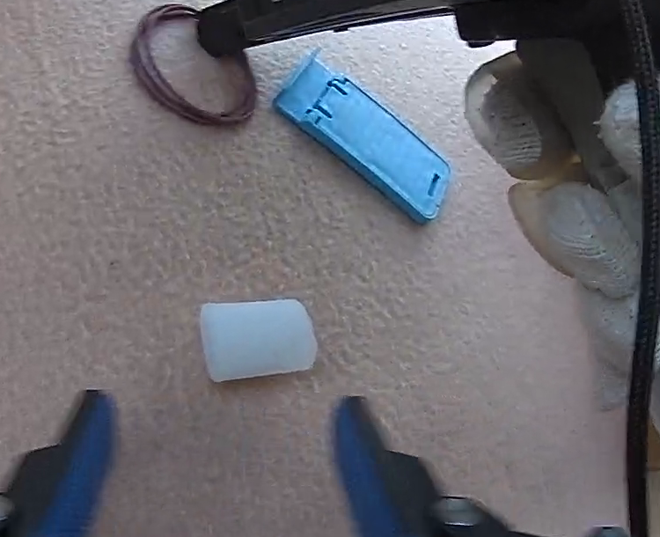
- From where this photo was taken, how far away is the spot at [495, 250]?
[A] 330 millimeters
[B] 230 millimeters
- [B]
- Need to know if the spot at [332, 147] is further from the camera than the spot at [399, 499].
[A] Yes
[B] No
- [A]
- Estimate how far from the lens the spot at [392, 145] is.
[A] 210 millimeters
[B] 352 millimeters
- [A]
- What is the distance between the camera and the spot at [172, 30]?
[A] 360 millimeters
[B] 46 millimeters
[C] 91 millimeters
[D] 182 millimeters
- [D]
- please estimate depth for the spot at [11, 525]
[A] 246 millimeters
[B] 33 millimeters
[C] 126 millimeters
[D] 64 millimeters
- [D]
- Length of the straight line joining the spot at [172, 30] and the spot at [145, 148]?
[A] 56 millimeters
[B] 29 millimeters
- [A]
